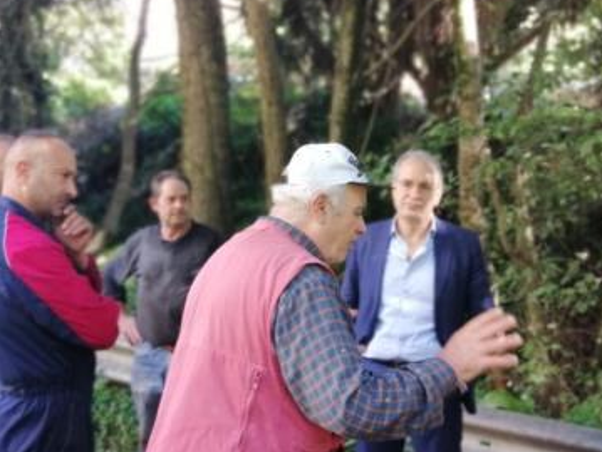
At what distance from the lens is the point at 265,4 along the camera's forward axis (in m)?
7.85

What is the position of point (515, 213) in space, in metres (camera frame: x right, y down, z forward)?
(1.34, -0.08, 5.86)

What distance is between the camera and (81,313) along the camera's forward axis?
11.1 feet

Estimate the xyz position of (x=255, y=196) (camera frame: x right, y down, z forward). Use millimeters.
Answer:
(-536, -349, 11047)

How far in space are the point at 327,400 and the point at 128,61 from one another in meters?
11.1

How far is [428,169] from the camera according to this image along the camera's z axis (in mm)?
4165

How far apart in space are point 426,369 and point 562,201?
3810 mm

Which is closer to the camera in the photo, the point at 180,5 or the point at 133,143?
the point at 180,5

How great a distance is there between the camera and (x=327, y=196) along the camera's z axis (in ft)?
8.28

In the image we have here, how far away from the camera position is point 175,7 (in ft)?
30.2

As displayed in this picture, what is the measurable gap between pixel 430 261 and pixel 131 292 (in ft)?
16.6

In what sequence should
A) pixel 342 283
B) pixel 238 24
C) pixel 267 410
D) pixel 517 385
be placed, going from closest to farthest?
pixel 267 410 < pixel 342 283 < pixel 517 385 < pixel 238 24

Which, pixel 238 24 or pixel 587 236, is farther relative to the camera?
pixel 238 24

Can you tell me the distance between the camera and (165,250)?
5.05 meters

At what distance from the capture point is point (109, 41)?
13424 mm

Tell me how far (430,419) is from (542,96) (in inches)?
153

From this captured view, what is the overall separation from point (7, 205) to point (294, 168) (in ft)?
4.54

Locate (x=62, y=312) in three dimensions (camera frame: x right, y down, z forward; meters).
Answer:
(-0.85, 0.31, 3.36)

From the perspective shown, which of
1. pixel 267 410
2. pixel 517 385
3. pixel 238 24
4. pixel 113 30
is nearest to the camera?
pixel 267 410

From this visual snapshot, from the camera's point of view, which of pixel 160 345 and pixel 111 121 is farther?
pixel 111 121

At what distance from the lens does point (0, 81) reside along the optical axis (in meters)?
11.5

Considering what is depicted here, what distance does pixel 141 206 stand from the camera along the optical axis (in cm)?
1235

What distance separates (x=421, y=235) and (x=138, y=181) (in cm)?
873
